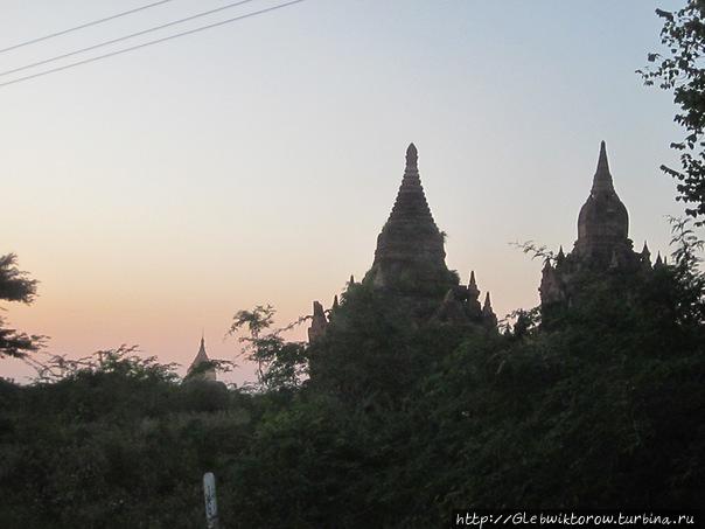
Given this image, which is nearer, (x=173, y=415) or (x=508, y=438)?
(x=508, y=438)

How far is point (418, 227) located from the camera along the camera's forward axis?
42406mm

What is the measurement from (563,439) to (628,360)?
1396mm

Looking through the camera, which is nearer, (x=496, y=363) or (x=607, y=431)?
(x=607, y=431)

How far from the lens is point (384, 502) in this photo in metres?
13.2

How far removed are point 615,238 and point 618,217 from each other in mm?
1116

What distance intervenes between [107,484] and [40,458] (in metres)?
1.69

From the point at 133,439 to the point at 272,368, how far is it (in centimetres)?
535

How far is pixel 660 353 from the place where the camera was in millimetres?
11719

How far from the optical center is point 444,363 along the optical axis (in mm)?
14375

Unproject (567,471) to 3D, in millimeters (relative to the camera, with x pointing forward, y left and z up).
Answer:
(10445, -2162, -2074)

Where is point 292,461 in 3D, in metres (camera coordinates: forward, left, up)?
(14.65, 0.85, -2.78)

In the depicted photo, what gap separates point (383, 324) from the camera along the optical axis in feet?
74.1

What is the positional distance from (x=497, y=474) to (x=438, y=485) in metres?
1.41

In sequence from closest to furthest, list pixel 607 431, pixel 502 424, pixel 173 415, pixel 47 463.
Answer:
1. pixel 607 431
2. pixel 502 424
3. pixel 47 463
4. pixel 173 415

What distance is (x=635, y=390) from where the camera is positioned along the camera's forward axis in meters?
10.3

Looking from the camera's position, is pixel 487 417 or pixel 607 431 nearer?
pixel 607 431

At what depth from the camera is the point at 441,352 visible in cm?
2305

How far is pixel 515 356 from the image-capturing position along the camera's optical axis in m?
12.8

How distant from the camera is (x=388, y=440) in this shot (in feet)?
48.9

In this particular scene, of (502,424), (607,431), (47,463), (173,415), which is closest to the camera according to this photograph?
(607,431)

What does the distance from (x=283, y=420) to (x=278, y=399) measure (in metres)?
6.91

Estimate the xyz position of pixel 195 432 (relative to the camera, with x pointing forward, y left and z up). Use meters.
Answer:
(20.83, 3.14, -3.36)
